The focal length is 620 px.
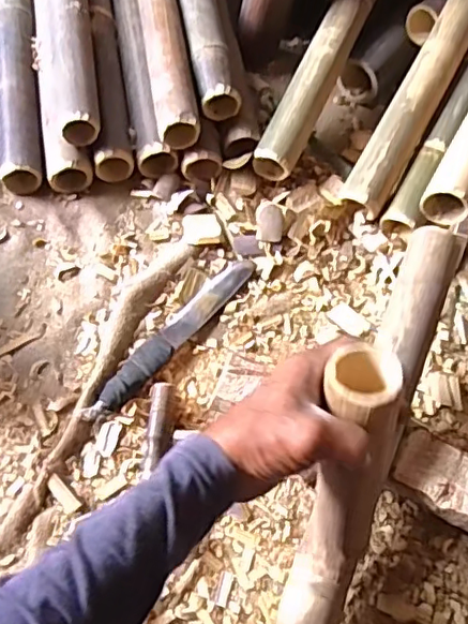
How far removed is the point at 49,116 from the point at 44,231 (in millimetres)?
159

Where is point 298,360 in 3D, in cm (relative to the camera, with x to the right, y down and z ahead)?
(4.4, 3.3, 42.8)

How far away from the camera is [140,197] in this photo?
83.4 centimetres

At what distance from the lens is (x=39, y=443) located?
66.7 centimetres

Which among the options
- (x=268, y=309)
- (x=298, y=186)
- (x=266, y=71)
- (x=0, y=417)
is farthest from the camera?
(x=266, y=71)

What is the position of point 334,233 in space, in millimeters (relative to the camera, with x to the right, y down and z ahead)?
(132, -103, 822)

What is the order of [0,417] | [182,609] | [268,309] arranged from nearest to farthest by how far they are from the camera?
[182,609] → [0,417] → [268,309]

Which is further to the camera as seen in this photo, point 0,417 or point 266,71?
point 266,71

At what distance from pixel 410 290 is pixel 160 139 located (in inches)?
14.38

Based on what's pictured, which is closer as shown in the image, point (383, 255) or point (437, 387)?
point (437, 387)

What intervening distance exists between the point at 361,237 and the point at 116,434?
1.327 feet

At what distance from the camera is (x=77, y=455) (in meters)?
0.67

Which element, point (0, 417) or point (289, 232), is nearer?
point (0, 417)

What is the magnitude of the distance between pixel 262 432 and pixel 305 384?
5.1 centimetres

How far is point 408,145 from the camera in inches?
32.20

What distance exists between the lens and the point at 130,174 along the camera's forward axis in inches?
32.55

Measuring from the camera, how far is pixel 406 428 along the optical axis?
0.65 metres

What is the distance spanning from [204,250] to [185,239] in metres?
0.03

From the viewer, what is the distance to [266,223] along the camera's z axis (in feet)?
2.66

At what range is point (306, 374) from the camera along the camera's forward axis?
1.383 ft

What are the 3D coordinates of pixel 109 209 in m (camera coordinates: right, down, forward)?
(-0.166, -0.136, 0.819)

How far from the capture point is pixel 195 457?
14.99 inches

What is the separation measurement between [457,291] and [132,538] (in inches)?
23.02
